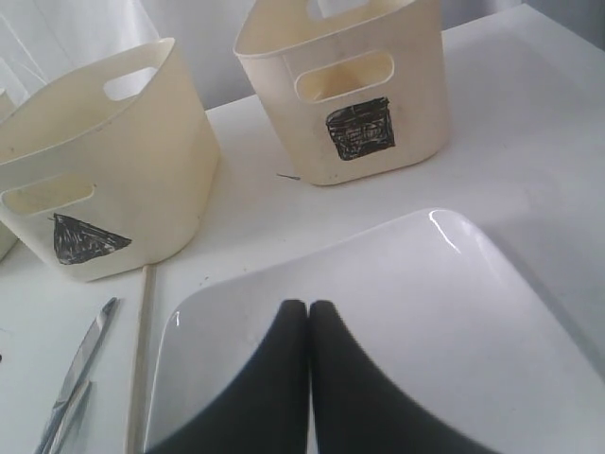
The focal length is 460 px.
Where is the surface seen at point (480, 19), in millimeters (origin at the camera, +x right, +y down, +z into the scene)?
(254, -270, 664)

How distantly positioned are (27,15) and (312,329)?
2.596 ft

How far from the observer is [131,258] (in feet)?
1.494

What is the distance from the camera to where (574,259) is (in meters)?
0.304

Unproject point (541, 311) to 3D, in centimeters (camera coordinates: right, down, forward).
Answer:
(14.1, 5.9, 27.6)

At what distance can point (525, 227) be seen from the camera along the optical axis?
0.338 meters

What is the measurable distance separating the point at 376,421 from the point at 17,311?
20.84 inches

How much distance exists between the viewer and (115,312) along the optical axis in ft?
1.421

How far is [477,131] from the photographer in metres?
0.447

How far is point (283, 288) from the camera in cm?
37.1

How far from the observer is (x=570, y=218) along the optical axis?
33.1 centimetres

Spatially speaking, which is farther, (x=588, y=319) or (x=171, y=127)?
(x=171, y=127)

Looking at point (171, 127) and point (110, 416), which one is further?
point (171, 127)

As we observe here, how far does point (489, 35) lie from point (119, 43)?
1.766 feet

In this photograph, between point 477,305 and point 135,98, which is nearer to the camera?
point 477,305

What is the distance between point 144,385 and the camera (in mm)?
355

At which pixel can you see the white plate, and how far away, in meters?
(424, 284), 0.327 meters

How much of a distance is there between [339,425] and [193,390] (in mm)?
291
